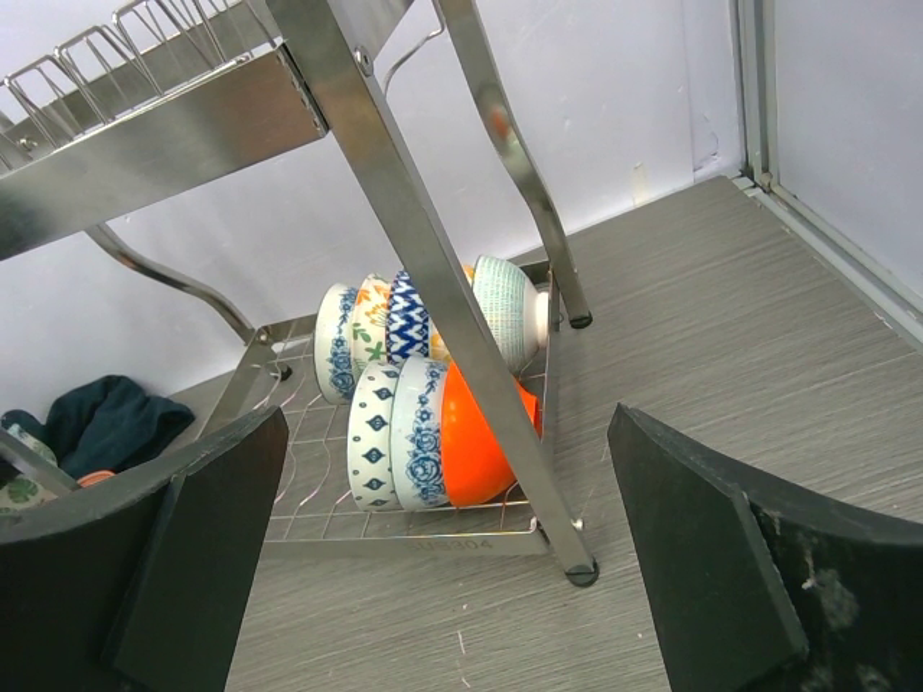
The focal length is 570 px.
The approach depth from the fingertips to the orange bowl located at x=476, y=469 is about 9.6 centimetres.
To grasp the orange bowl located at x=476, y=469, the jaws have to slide right.
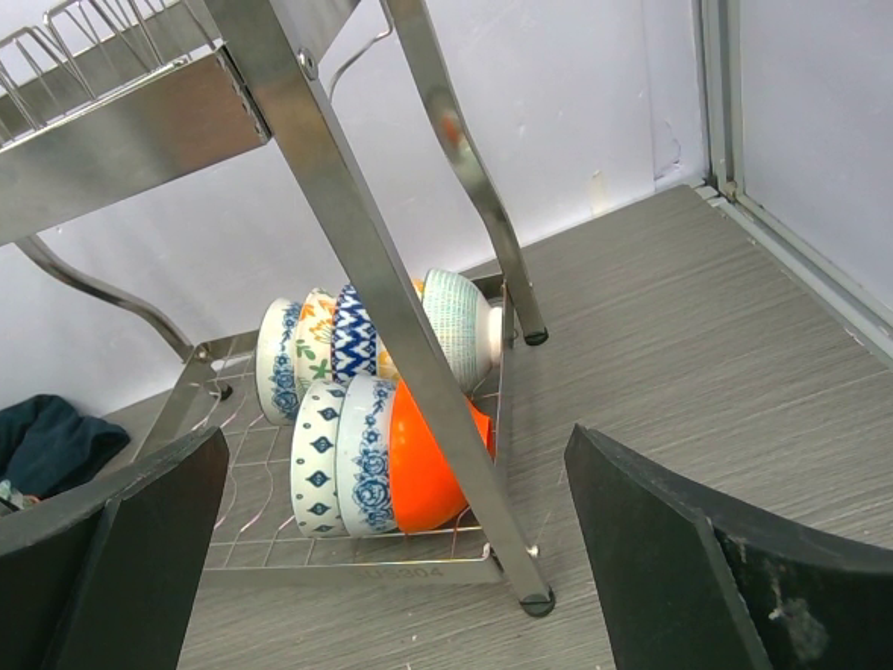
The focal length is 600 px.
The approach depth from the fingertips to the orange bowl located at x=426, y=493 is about 9.6 centimetres.
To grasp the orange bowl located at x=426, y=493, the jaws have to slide right.
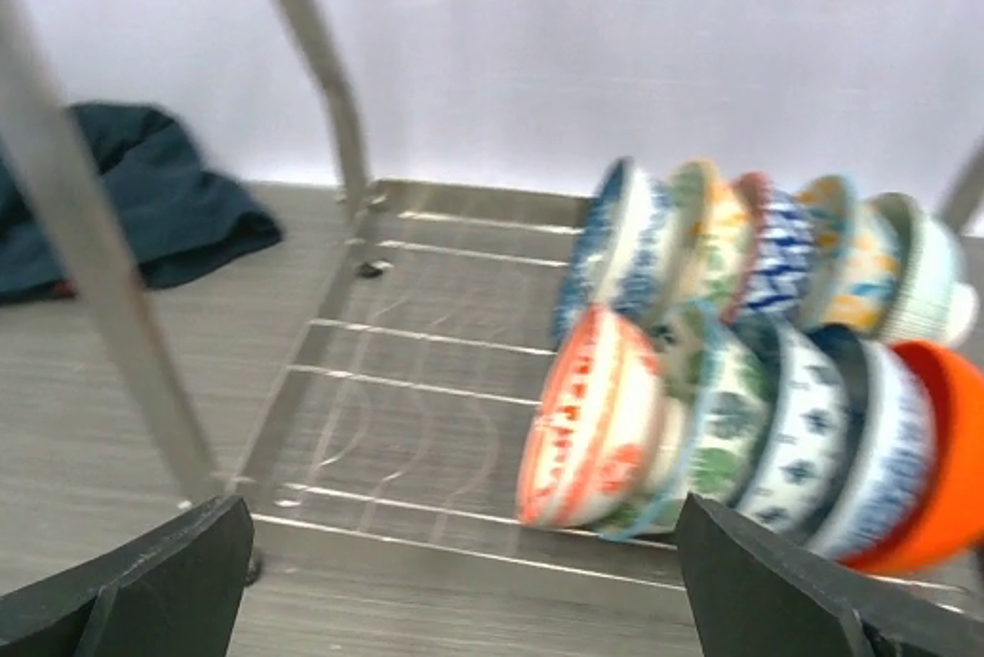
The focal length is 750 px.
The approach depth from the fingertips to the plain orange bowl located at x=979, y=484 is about 8.9 centimetres.
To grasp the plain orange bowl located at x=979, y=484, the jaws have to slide right.
